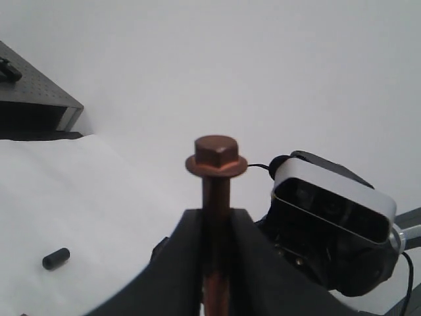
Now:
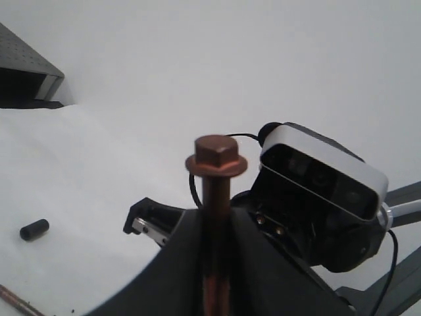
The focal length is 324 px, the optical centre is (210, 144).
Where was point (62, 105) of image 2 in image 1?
[81, 135]
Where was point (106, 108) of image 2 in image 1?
[123, 136]
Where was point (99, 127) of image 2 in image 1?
[116, 155]
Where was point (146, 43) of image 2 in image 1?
[160, 73]
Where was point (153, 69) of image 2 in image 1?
[167, 98]
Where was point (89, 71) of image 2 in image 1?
[107, 102]
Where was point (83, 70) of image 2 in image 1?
[101, 101]
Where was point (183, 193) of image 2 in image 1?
hidden
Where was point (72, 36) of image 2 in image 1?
[91, 70]
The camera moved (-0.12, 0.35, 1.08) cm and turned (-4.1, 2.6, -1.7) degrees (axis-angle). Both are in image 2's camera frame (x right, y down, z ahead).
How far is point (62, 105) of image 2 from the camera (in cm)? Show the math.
Match in image 1: (81, 135)
Lens distortion: small
Without the rotation = (81, 135) rotated by (4.1, -2.6, 1.7) degrees = (64, 107)
Disparity in x = 64 - 62 = 2 px, too small to triangulate
Estimated depth: about 84.7 cm
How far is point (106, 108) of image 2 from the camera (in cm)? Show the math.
Match in image 1: (123, 136)
Lens distortion: small
Without the rotation = (123, 136) rotated by (4.1, -2.6, 1.7) degrees = (107, 110)
Disparity in y = 110 - 108 = 2 px, too small to triangulate
Estimated depth: about 83.6 cm
